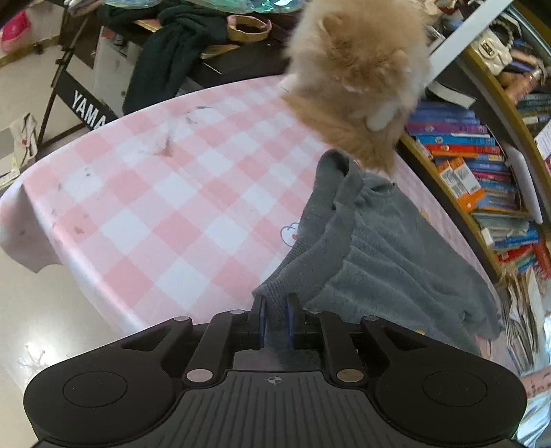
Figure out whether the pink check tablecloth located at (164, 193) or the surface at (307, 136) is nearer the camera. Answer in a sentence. The pink check tablecloth located at (164, 193) is nearer the lens.
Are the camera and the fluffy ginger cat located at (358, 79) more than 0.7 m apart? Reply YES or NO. NO
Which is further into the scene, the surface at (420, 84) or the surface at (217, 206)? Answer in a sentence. The surface at (420, 84) lies farther out.
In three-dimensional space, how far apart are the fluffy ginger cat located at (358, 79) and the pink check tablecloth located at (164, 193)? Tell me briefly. Estimated: 0.298 m.
